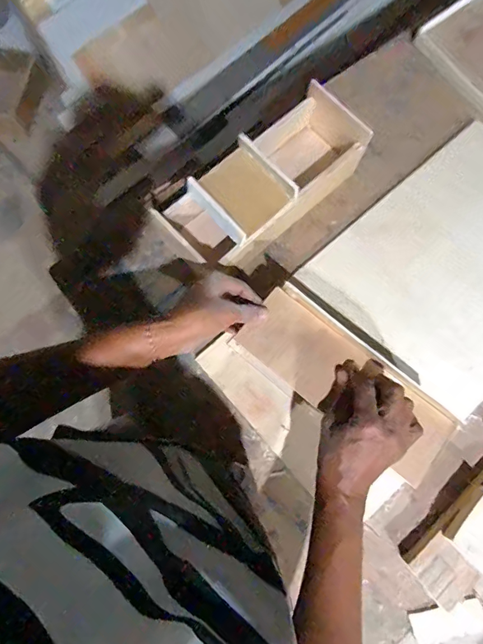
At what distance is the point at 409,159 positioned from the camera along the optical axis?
0.559 m

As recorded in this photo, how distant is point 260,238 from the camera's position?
475 mm

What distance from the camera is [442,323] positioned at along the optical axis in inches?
20.47

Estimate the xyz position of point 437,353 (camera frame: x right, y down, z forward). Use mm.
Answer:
(240, 38, 511)

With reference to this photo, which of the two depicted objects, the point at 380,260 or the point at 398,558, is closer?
the point at 398,558

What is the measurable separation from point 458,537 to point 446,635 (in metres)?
0.101

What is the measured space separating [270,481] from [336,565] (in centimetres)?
13.1

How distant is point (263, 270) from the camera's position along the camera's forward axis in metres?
0.514

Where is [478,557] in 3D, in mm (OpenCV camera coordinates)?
(239, 238, 420)

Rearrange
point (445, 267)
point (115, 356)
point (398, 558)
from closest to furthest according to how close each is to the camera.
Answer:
point (115, 356), point (398, 558), point (445, 267)

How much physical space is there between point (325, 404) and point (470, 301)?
25.6cm

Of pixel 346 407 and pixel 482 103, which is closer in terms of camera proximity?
pixel 346 407

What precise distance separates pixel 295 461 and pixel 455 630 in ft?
0.747

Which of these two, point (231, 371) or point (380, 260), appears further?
point (380, 260)

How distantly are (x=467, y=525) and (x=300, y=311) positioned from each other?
276 mm

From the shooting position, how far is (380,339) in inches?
19.63

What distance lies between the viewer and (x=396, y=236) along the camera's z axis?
1.754 feet

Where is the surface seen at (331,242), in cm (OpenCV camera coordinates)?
(11.3, -9.9, 52.1)

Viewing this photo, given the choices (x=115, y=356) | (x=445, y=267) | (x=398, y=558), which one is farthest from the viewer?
(x=445, y=267)

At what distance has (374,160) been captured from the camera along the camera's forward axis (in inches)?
21.97

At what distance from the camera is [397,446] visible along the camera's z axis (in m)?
0.362

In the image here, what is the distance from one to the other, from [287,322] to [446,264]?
250mm

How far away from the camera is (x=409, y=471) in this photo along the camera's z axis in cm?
41.5
